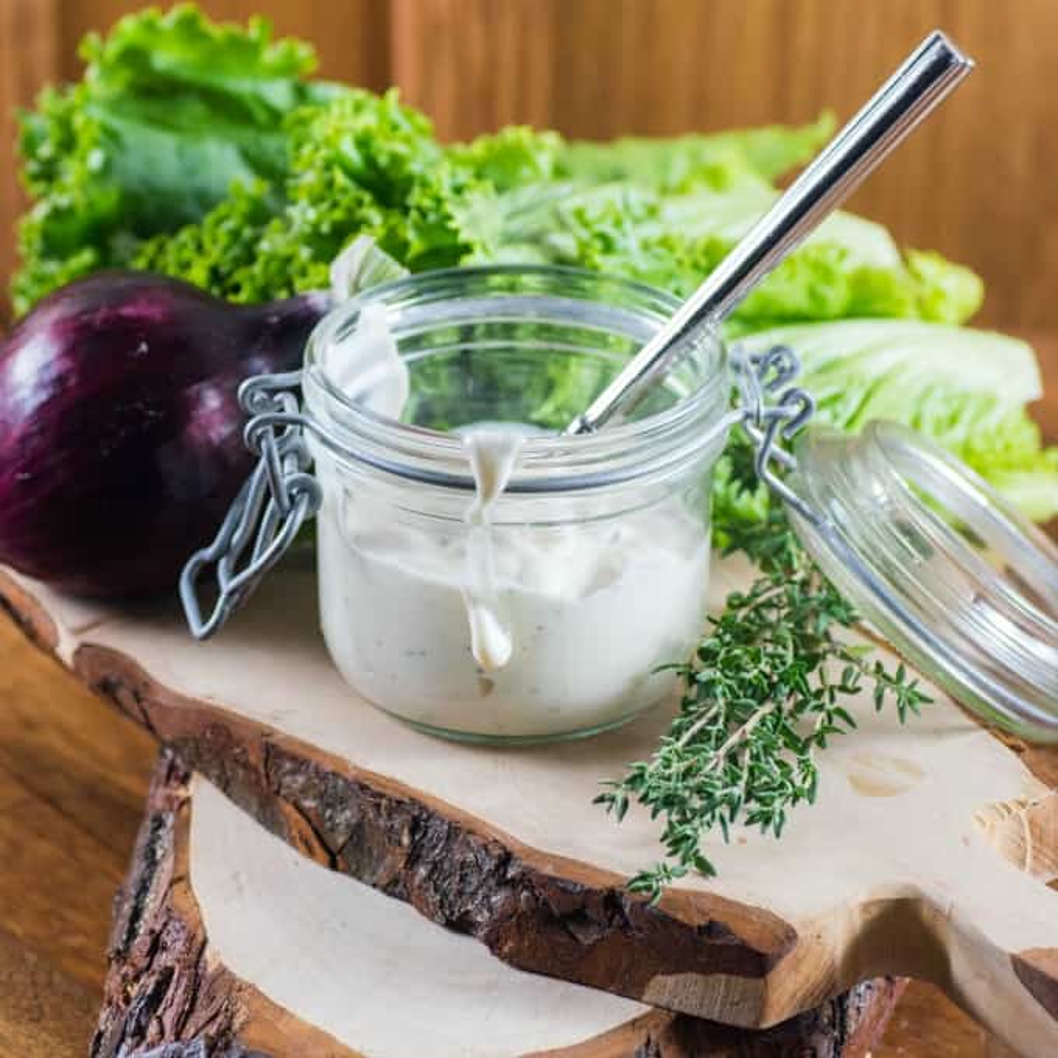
Q1. Measure the metal clasp located at (259, 503) for me, longest side. Answer in a sentence.
A1. The estimate for the length of the metal clasp located at (259, 503) is 5.7 cm.

Q2. To grasp the thyme sprig located at (755, 702), what opening width is needed? Answer in a sentence.
A2. The thyme sprig located at (755, 702) is roughly 4.6 cm across.

Q3. Looking at the picture, what's the actual width of the glass jar located at (550, 518)? Answer in a sentence.
A3. Side to side, the width of the glass jar located at (550, 518) is about 9.1 cm.

Q4. Distance from the thyme sprig located at (755, 702) to the glass jar located at (550, 518)? Answer in a sentence.
A4. The distance of the glass jar located at (550, 518) from the thyme sprig located at (755, 702) is about 5.4 cm.

